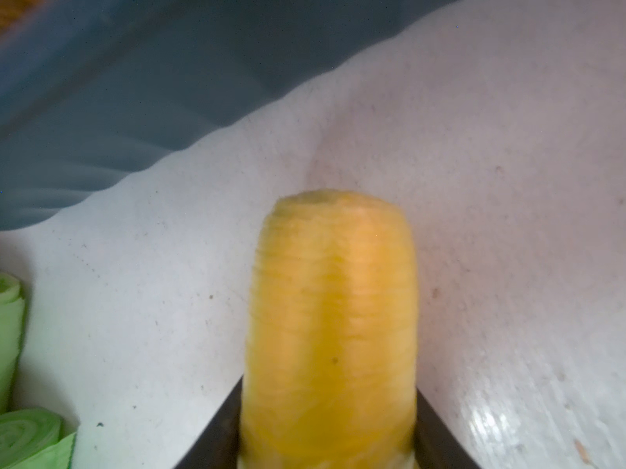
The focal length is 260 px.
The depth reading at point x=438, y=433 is 6 centimeters.
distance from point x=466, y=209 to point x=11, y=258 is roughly 25 centimeters
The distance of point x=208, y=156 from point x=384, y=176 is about 8 centimeters.
